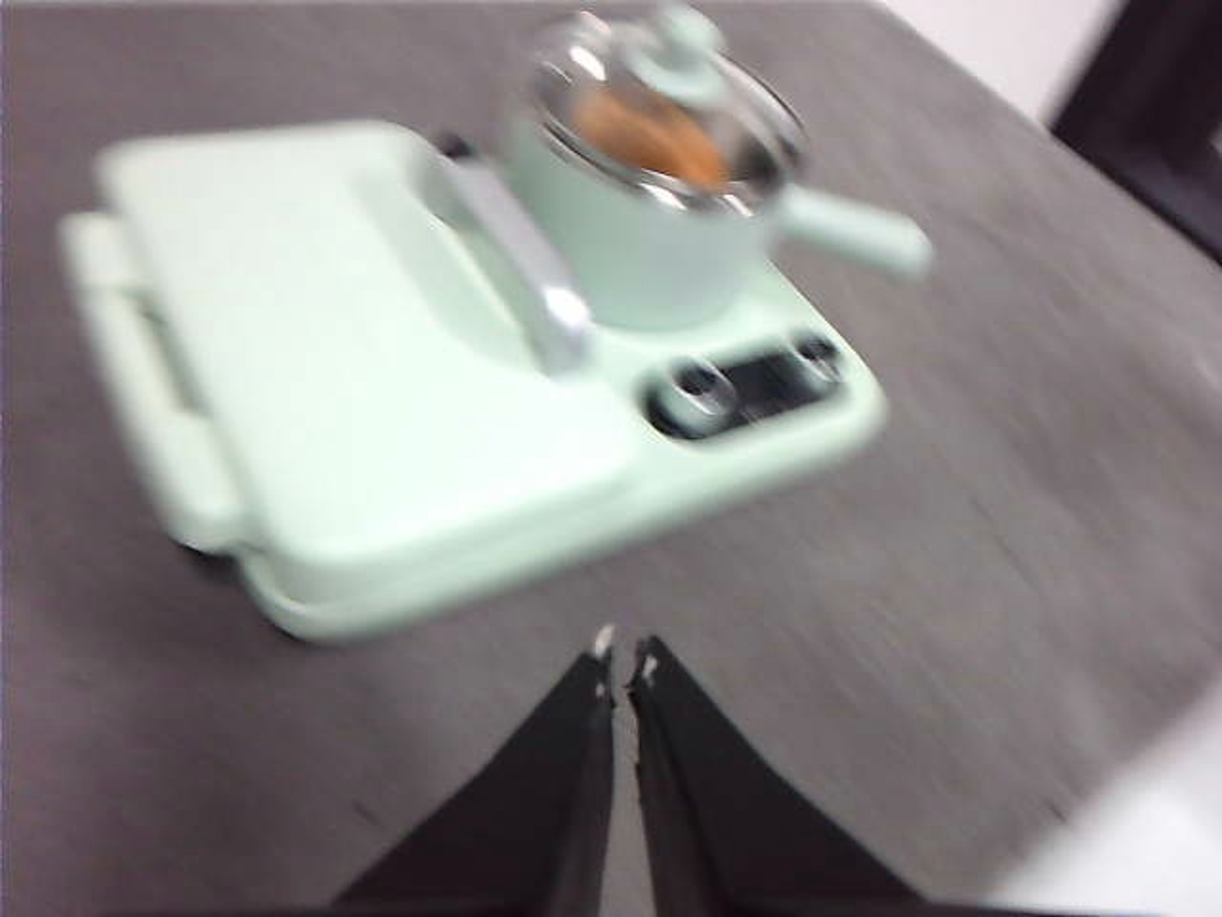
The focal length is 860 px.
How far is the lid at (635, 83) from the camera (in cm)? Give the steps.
Real span ≈ 15.2 cm
Opposite edges: (542, 32), (793, 171)
Span in pixels = √((793 - 542)² + (171 - 32)²) = 287 px
Distance from the camera = focal length × real span / span in pixels = 860 × 15.2 / 287 = 45.5 cm
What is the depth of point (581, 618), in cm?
41.7
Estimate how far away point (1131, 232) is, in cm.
84.4
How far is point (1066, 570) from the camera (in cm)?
52.5
